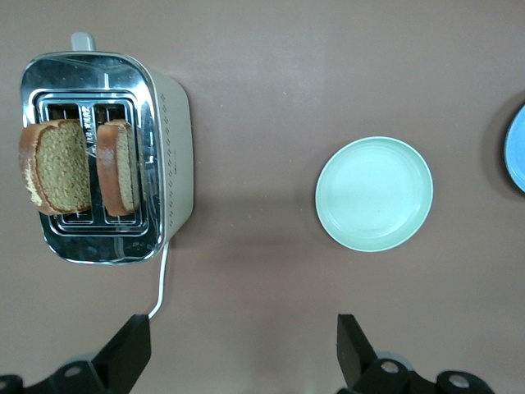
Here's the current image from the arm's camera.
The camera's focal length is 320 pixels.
Q1. Determine if the end effector, advanced 50 cm along its pointing direction, would still be short of the toaster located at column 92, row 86. (yes/no)
A1. no

Q2. Determine if the end effector, advanced 30 cm along its pointing direction, would still be short of the narrow-looking brown bread slice located at column 52, row 148. (yes/no)
A2. no

Q3. Determine if the end effector, advanced 29 cm along its pointing direction, would still be short of the pale crust located at column 29, row 139. (yes/no)
A3. no

Q4. Determine if the end effector, advanced 20 cm along its pointing direction, would still be short of the blue plate located at column 374, row 192. (yes/no)
A4. yes

Q5. Please give the horizontal and the vertical move that line up the jaws with the toaster. Roughly is fine. Reply in plain English.
A5. 18 cm to the left and 17 cm up, then it's aligned.

Q6. From the wrist cam's point of view, where is the blue plate located at column 374, row 192 relative to the gripper's aim, horizontally and vertically? Roughly is fine. Reply in plain English.
A6. 20 cm to the right and 4 cm up to line up with the blue plate located at column 374, row 192.

